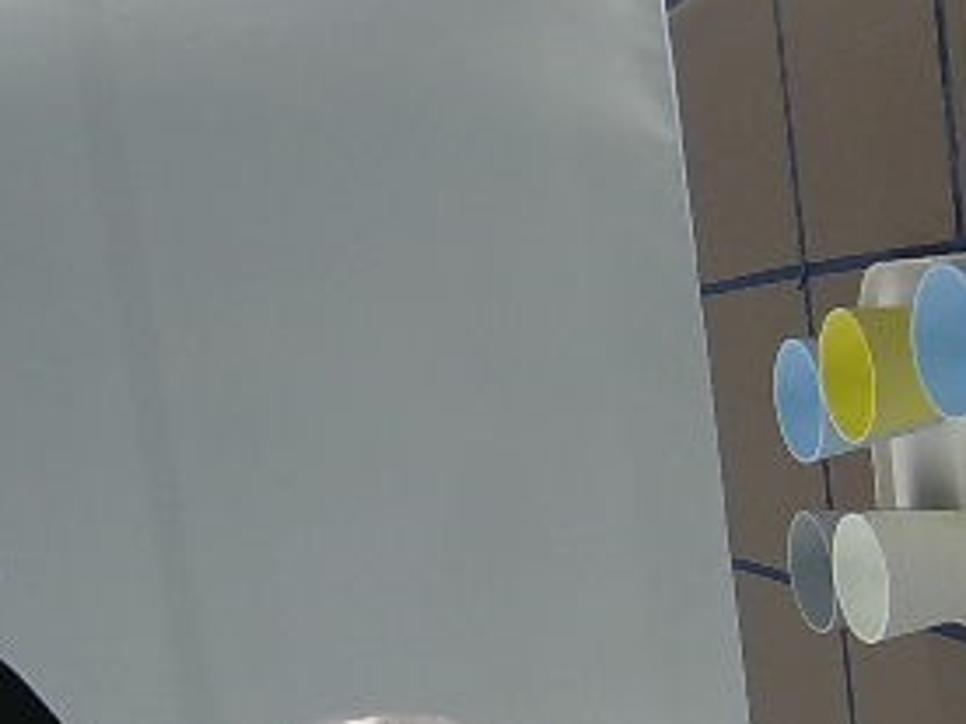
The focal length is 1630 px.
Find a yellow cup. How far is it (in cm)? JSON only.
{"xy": [866, 351], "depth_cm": 89.2}
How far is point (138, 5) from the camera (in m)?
2.084
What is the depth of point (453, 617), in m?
2.260
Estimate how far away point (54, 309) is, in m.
2.145
